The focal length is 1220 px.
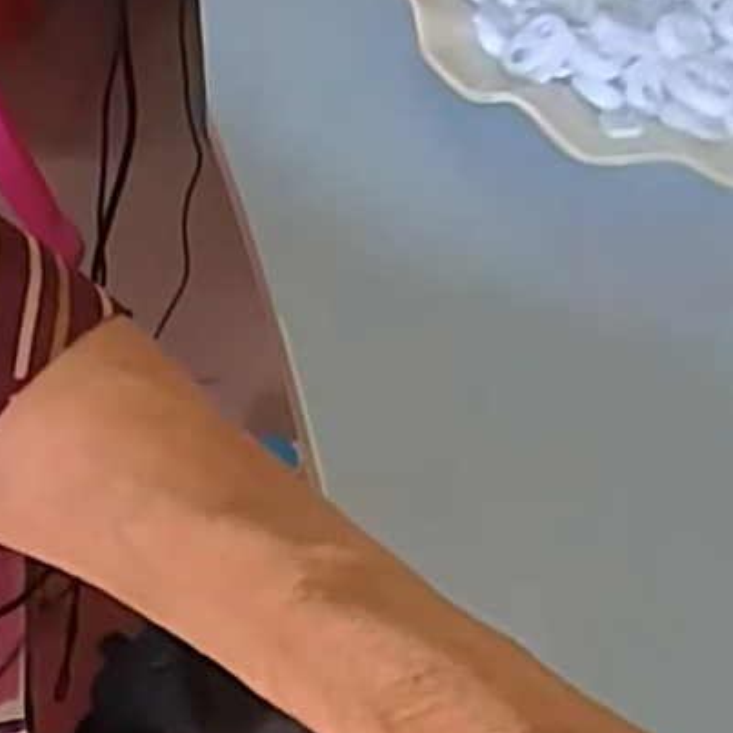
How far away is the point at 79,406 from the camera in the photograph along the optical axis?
257mm

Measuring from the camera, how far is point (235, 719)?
3.163 ft

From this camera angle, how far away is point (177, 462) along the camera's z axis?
0.25 m

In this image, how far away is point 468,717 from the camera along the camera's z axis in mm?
214

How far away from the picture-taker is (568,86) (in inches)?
15.12

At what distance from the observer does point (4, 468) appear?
266 millimetres

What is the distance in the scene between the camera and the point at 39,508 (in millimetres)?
270

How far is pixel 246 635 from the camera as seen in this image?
0.812 ft

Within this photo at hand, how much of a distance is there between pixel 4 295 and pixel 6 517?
0.05 metres

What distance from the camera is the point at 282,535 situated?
0.797 ft

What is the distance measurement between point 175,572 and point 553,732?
8.4cm

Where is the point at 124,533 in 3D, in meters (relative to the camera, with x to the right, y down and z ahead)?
(-0.051, 0.035, 0.252)

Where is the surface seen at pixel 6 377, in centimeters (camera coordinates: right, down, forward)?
(-7.9, 0.3, 26.3)

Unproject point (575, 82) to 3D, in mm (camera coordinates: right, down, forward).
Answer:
(63, -86, 384)
